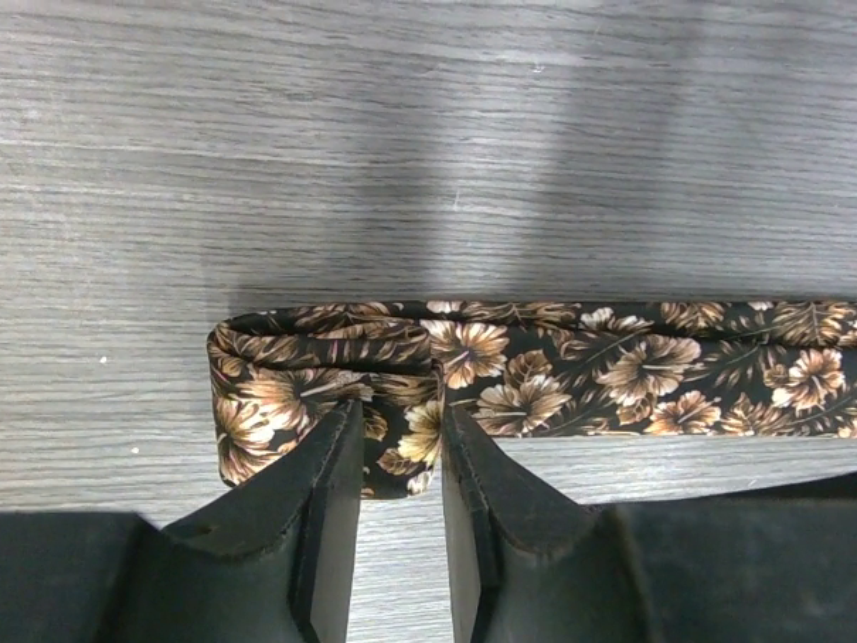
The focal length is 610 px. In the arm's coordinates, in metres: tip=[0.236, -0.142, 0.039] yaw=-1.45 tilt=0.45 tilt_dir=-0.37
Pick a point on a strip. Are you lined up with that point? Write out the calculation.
Strip: at (557, 368)
Where the gripper would land: (399, 416)
Offset right in the image ≈ 0.048 m
Offset up in the image ≈ -0.001 m
Image right, in the arm's axes = (cos(yaw), sin(yaw)) = (cos(-1.45), sin(-1.45)) = (0.121, -0.993)
Image up, in the arm's axes = (-sin(yaw), cos(yaw)) = (0.993, 0.121)
Move = offset right · image right + offset up · image up = 0.048 · (0.121, -0.993) + (-0.001) · (0.993, 0.121) = (0.005, -0.048) m
Goal = tip + move = (0.236, -0.142) + (0.005, -0.048) = (0.241, -0.190) m
Length of the move = √(0.005² + (-0.048)²) = 0.048 m
Lined up (within 0.02 m)? 0.048 ≥ 0.02, so no
